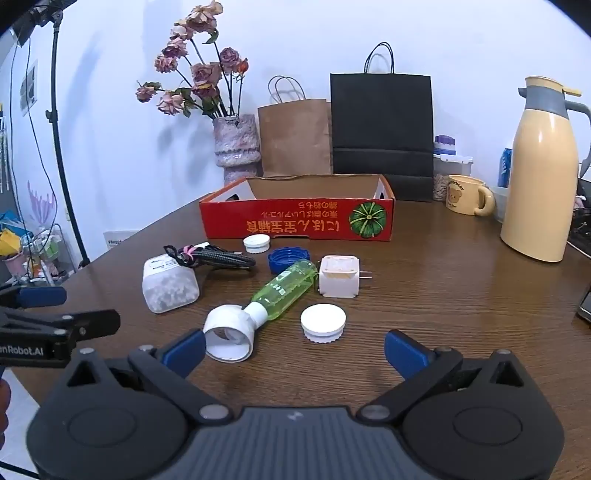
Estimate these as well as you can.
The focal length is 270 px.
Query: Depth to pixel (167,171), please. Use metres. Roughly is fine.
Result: Somewhere near 0.91 metres.
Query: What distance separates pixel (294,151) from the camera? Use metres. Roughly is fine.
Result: The depth is 0.70 metres.
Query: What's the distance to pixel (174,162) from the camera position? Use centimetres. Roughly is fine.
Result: 88 centimetres, roughly.
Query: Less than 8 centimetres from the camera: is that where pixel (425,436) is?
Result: yep
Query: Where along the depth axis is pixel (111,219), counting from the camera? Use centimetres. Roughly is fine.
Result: That's 112 centimetres.
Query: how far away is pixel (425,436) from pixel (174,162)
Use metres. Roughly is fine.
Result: About 1.05 metres apart.
